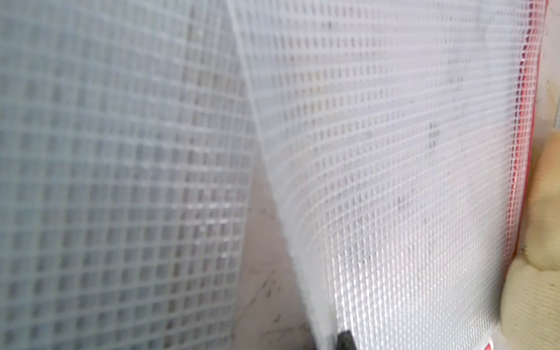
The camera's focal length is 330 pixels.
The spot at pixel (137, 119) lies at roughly 5.7 cm from the camera.
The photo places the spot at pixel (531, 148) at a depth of 15.9 cm.
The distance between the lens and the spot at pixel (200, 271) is 6.7 cm.
